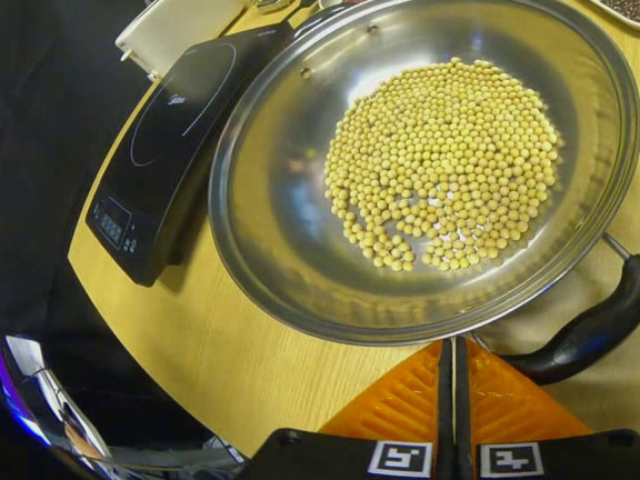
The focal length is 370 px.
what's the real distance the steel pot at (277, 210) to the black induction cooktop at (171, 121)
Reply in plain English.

Between the steel pot at (277, 210) and the black induction cooktop at (171, 121), the distance is 26 centimetres.

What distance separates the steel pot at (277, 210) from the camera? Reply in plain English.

Looking through the camera, the steel pot at (277, 210) is about 24 centimetres away.

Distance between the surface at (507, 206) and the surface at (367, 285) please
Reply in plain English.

The direct distance between the surface at (507, 206) and the surface at (367, 285) works out to 9 centimetres.

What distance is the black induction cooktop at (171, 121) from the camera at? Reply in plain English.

The black induction cooktop at (171, 121) sits 39 centimetres from the camera.

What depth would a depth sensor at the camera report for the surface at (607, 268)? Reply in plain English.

As far as I can tell, the surface at (607, 268) is 15 centimetres from the camera.

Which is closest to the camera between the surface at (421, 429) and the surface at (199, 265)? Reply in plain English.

Depth-wise, of the surface at (421, 429) and the surface at (199, 265), the nearer is the surface at (421, 429).

